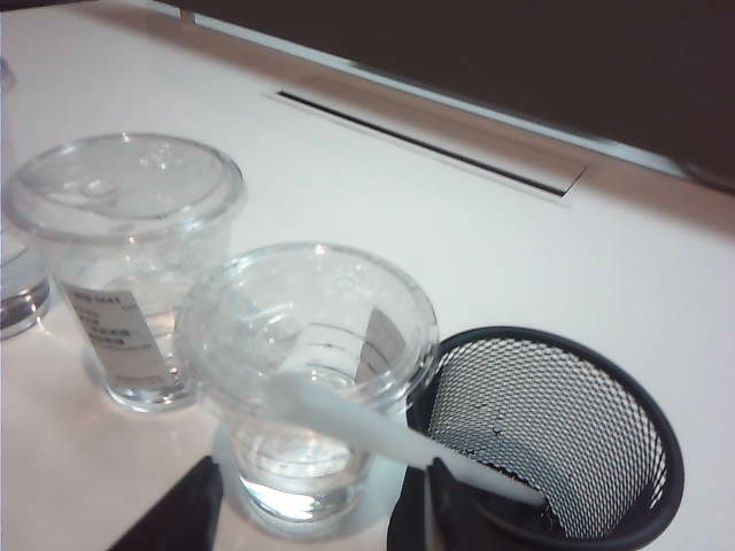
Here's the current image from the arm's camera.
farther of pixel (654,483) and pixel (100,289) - pixel (100,289)
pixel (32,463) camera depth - 24.6 cm
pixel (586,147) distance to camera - 61.1 cm
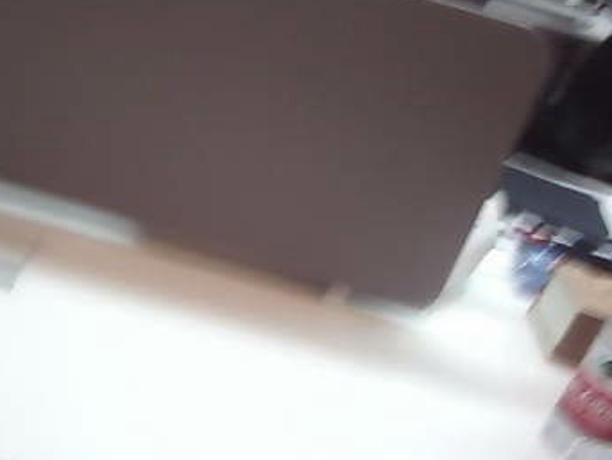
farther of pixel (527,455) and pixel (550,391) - pixel (550,391)
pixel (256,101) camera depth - 77.7 cm
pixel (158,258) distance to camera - 85.3 cm
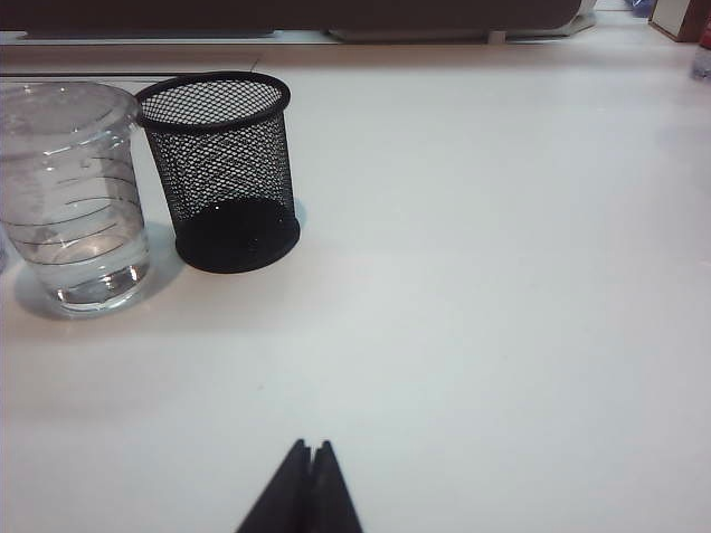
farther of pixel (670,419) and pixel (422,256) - pixel (422,256)
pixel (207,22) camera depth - 70.7 cm
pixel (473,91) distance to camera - 56.3 cm
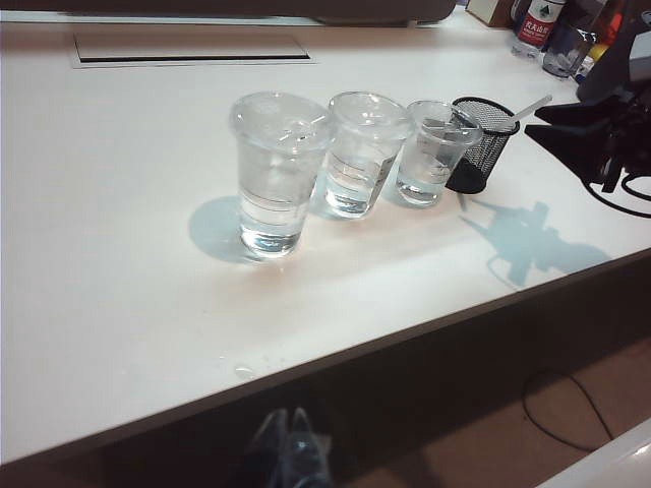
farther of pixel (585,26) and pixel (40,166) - pixel (585,26)
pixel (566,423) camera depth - 122.7 cm
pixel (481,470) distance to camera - 109.4 cm
